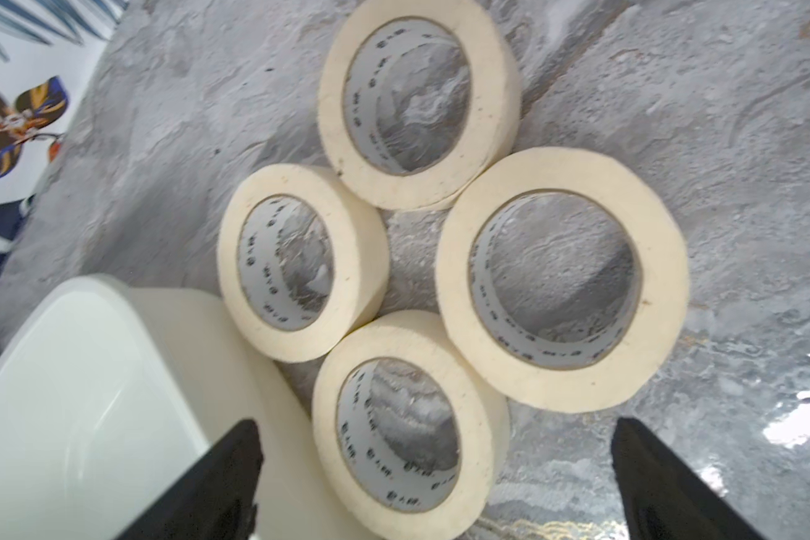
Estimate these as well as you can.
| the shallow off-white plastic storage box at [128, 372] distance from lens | 14.6 inches |
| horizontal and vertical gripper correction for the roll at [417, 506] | left 0.6 inches; down 6.1 inches |
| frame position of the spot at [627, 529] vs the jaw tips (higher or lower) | lower |
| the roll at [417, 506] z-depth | 9.1 inches |
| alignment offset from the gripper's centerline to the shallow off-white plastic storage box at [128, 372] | left 11.1 inches; down 7.8 inches |
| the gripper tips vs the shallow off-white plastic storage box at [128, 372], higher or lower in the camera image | lower |
